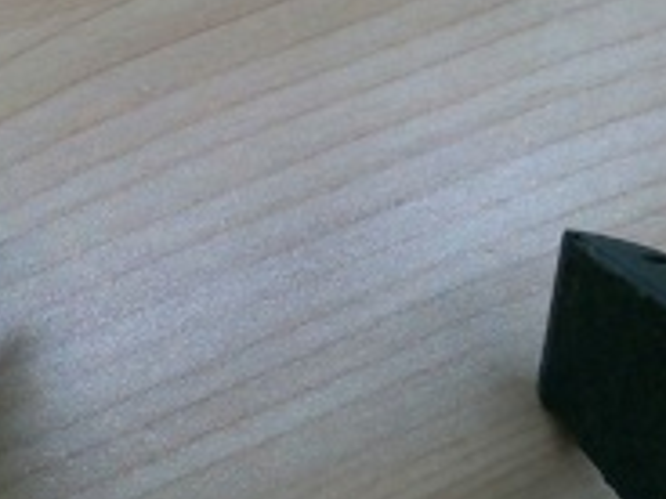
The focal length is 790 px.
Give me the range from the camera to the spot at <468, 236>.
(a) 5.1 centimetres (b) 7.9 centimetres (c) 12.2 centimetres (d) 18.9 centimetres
c
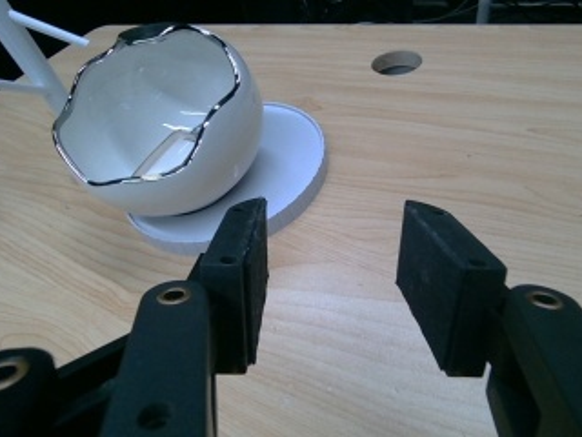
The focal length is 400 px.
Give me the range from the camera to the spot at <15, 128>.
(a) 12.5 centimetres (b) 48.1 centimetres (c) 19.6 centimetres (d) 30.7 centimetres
b
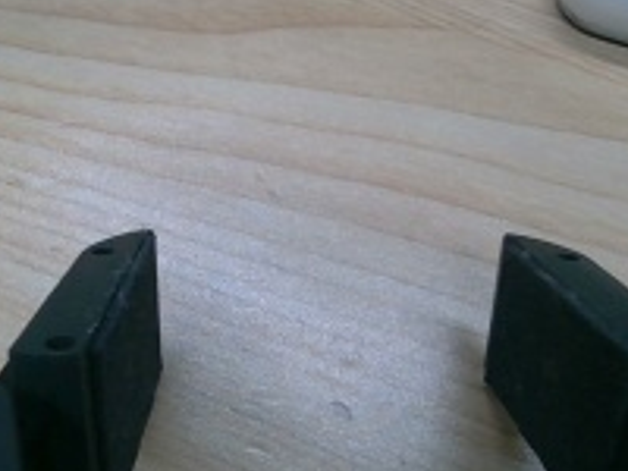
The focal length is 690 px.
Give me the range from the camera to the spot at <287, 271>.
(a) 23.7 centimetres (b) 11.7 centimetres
b
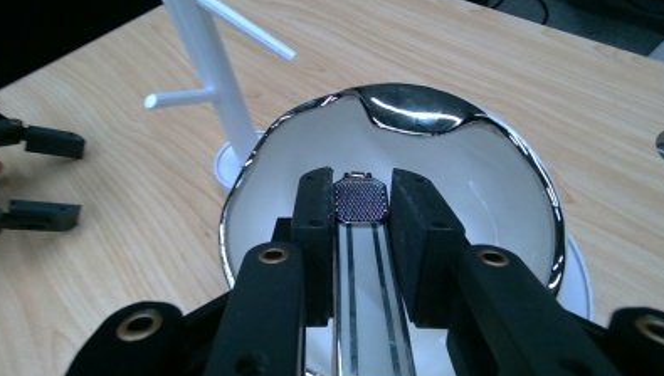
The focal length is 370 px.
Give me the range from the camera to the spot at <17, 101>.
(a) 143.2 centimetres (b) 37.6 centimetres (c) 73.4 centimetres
b
